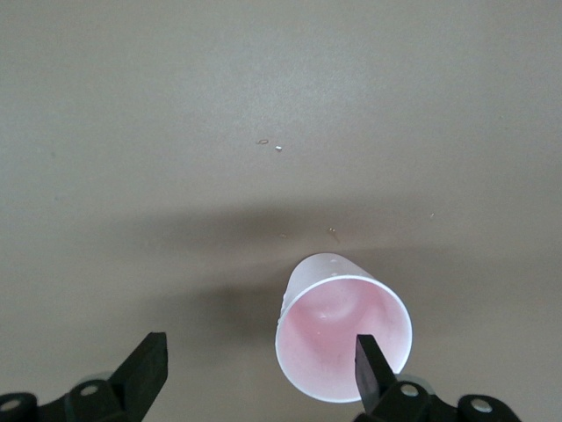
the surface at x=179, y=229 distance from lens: 0.254m
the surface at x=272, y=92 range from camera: 0.239m
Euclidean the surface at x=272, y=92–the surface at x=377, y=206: 0.113m
